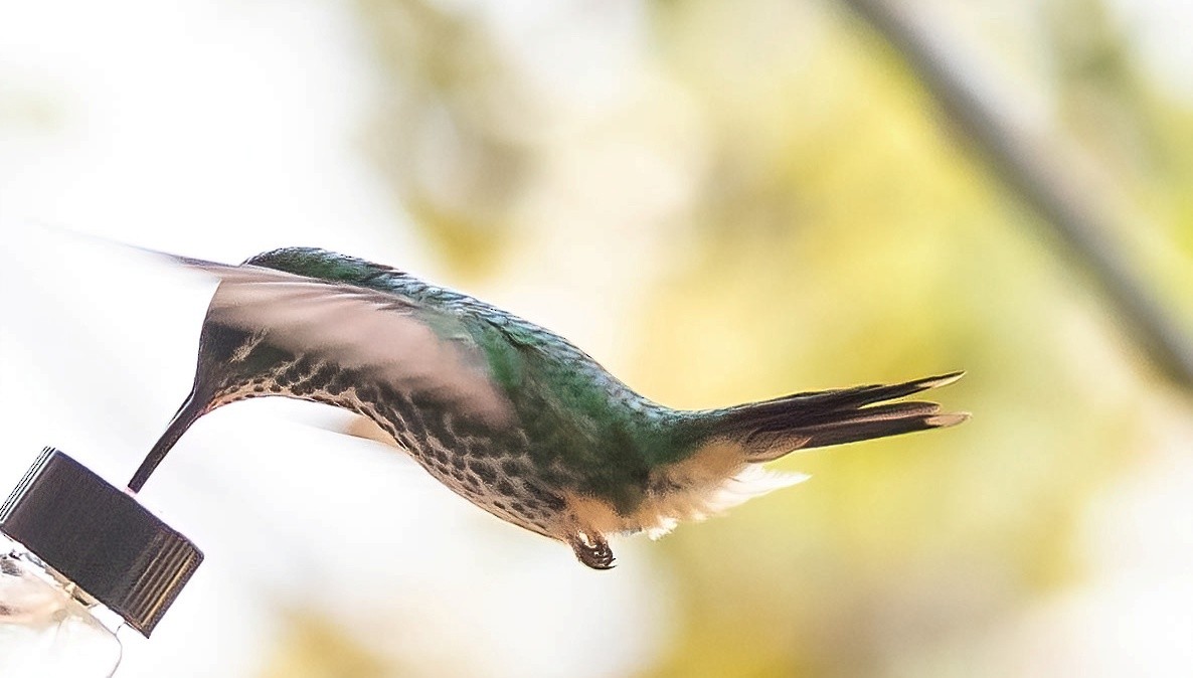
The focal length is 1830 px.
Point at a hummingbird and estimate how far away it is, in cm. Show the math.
Pixel: (505, 402)
Edge pixels: (200, 331), (958, 420)
Size in the image = sqrt((958 - 200)**2 + (420 - 331)**2) = 763 px
Real size ~ 9.9 cm
Depth = focal length * real size / size in the image = 1830 * 9.9 / 763 = 23.7 cm
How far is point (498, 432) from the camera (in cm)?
23.8
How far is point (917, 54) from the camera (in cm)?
27.7
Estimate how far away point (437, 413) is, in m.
0.235
